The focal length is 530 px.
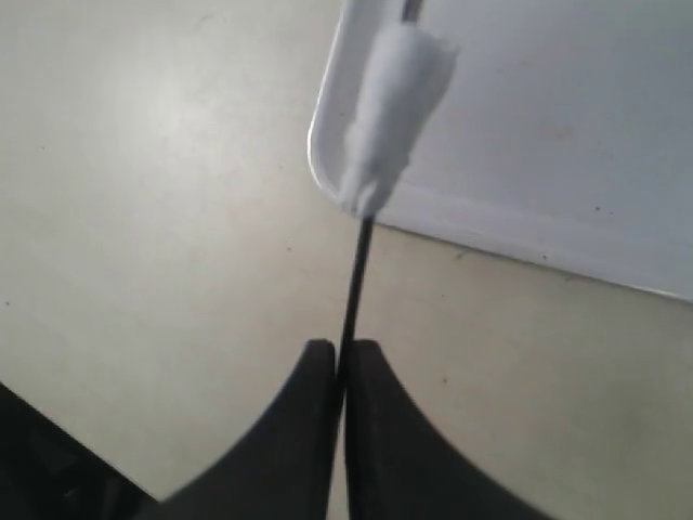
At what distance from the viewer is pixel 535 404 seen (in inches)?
7.70

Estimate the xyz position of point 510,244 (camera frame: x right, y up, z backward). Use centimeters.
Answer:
(6.2, -0.3, -20.1)

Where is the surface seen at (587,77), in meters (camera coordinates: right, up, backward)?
(0.089, 0.059, -0.198)

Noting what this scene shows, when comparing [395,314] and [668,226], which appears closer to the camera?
[668,226]

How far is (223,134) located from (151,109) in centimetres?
5.0

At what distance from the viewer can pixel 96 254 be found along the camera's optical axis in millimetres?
290

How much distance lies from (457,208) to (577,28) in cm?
8.0

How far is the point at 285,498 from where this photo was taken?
62 millimetres

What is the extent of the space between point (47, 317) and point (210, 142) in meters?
0.14

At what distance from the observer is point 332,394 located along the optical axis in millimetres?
93

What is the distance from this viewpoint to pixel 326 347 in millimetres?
111

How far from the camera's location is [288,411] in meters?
0.09

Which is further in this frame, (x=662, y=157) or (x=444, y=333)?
(x=444, y=333)

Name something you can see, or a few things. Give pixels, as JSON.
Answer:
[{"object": "skewer", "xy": [353, 282]}]

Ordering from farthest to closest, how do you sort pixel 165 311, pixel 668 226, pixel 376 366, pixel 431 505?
pixel 165 311
pixel 668 226
pixel 376 366
pixel 431 505

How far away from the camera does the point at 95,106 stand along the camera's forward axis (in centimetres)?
30.0

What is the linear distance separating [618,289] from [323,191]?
12.0 cm

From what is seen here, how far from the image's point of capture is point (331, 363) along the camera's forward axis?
103 millimetres
